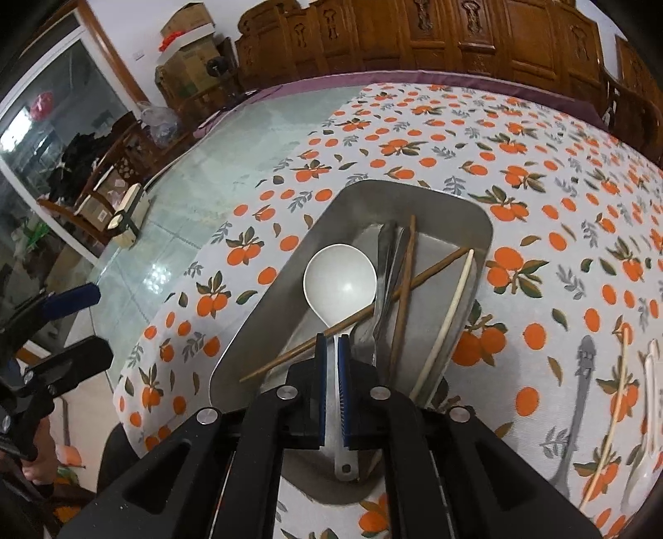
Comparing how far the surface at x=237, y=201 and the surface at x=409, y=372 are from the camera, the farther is the surface at x=237, y=201.
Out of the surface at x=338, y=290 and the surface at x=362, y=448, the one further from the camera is the surface at x=338, y=290.
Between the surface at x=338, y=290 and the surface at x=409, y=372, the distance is 79 millimeters.
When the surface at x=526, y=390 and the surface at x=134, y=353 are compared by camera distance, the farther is the surface at x=134, y=353.
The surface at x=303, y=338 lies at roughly 201 millimeters from the camera.
